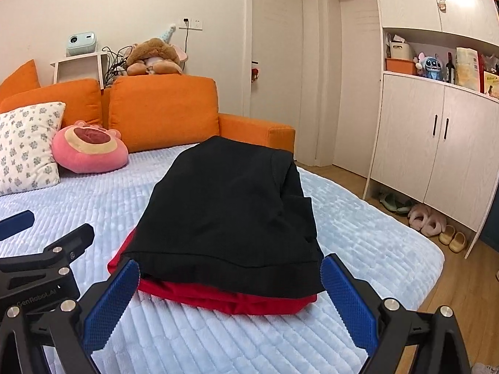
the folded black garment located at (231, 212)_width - 0.23 meters.
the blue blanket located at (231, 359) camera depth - 0.19 meters.
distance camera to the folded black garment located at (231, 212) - 0.29 meters.
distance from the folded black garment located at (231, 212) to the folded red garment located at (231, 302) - 0.11 meters.
